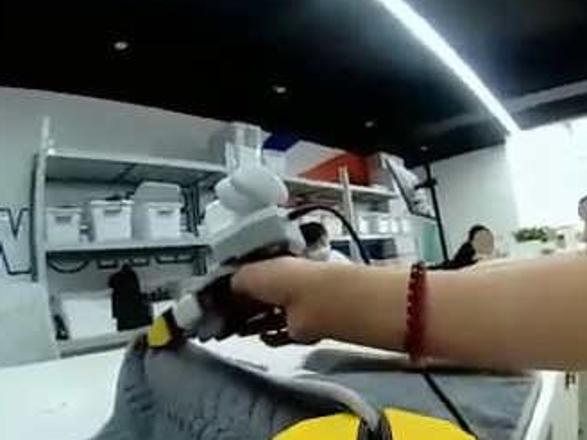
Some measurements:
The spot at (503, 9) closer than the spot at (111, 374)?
No.

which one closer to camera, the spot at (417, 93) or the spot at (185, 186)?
The spot at (185, 186).

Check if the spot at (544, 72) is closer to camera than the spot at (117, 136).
No.

